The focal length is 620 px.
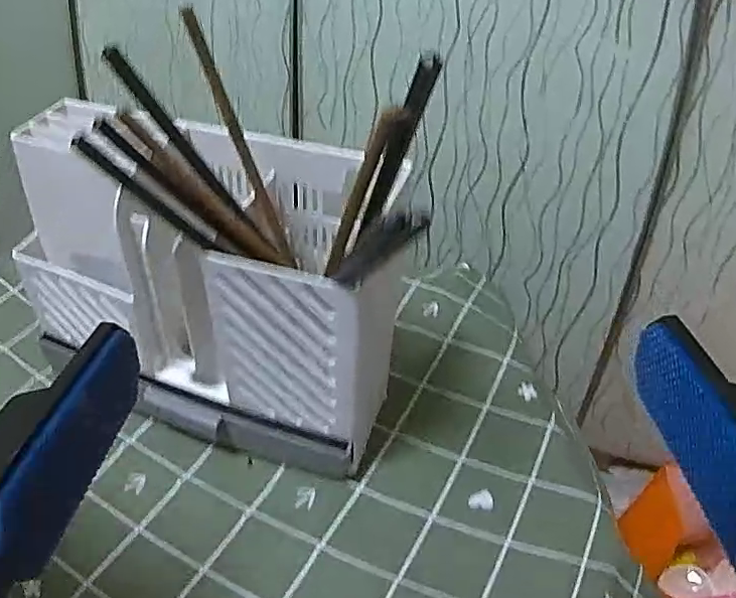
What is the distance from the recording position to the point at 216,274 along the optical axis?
30.0cm

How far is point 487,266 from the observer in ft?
2.469

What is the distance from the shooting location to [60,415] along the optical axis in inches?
3.46

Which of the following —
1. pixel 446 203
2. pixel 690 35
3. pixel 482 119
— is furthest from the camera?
pixel 446 203

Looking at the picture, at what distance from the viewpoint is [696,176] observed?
21.68 inches

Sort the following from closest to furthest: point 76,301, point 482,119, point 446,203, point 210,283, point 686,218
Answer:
point 210,283, point 76,301, point 686,218, point 482,119, point 446,203

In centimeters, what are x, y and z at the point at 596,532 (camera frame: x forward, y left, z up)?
(35.3, -13.9, -15.3)

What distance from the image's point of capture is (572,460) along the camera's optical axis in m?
0.398

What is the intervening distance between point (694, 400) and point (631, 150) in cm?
55.7

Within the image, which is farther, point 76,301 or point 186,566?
point 76,301

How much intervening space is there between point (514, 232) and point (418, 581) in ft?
1.536

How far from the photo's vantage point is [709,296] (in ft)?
2.024

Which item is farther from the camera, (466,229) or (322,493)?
(466,229)

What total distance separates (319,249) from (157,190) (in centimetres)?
12.6

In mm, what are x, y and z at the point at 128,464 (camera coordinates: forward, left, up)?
(377, 154, -115)

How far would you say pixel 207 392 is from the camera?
378 millimetres

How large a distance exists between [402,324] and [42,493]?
422 mm

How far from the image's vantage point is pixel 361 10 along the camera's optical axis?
63.2cm

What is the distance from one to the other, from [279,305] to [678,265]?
0.493 metres

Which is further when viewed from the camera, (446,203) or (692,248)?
(446,203)

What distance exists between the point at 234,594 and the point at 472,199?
0.521m

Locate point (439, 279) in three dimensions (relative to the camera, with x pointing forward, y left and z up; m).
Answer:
(0.539, -0.062, 0.017)

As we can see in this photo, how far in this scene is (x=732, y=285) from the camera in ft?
1.955
